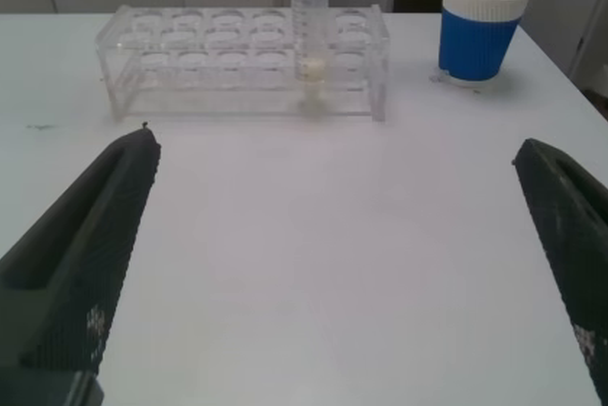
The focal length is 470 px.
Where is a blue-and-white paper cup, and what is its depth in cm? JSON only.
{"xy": [479, 19], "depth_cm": 40.8}
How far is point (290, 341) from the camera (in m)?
0.251
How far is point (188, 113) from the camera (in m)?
0.420
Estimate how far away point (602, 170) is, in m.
0.359
